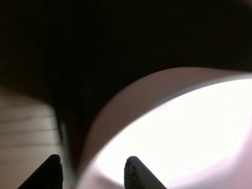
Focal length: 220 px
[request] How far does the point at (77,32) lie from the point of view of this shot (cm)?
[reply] 10.0 cm
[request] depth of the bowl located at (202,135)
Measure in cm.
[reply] 13.9 cm
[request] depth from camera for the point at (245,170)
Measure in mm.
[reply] 151 mm
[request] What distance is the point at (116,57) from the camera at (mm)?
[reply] 109 mm
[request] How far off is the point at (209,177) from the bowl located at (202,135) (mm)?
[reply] 34 mm
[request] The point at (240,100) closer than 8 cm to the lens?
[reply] No
